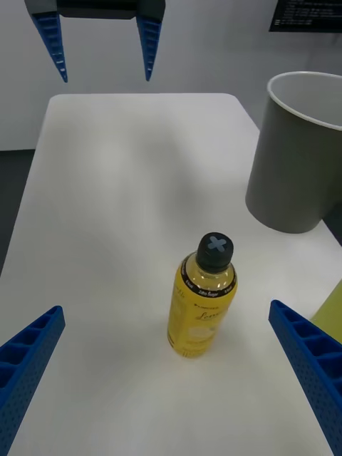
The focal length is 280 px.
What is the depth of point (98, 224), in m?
0.52
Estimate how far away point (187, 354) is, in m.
0.36
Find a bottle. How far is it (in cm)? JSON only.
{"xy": [203, 287], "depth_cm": 25.8}
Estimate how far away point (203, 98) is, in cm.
92.6
